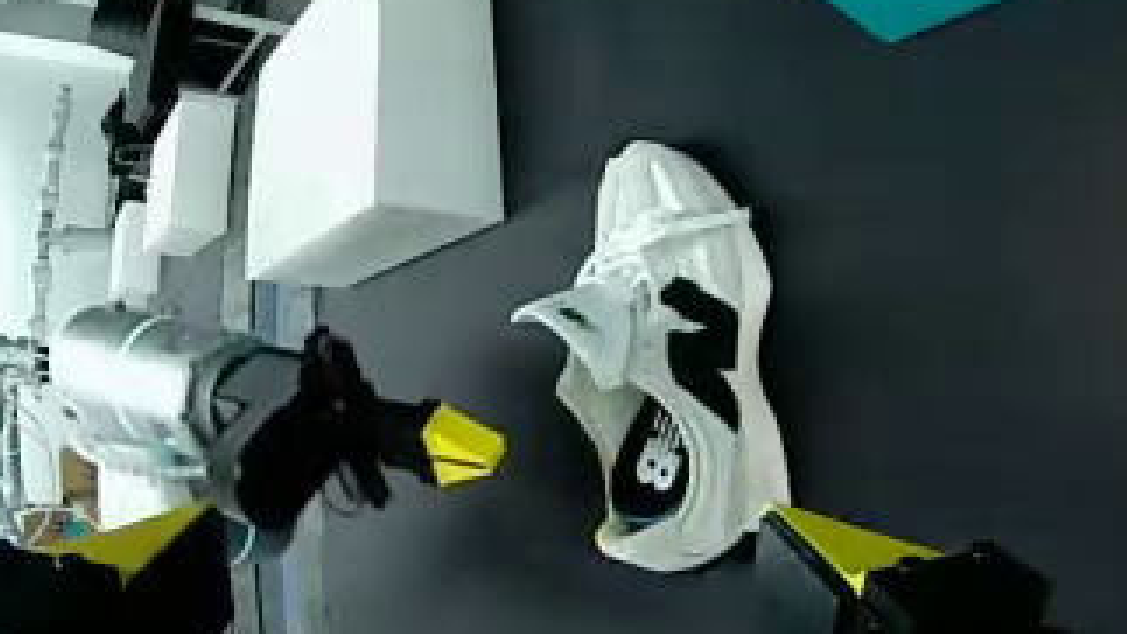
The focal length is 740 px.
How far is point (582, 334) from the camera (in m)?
0.388
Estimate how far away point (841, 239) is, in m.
0.416
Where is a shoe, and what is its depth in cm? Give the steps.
Location: (663, 313)
Edge pixels: (557, 395), (763, 318)
Size in the image = √((763 − 557)² + (395 − 318)²) = 220 px
Real size ≈ 14.0 cm
Depth = focal length × real size / size in the image = 740 × 14.0 / 220 = 47.1 cm
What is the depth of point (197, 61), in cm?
397.1
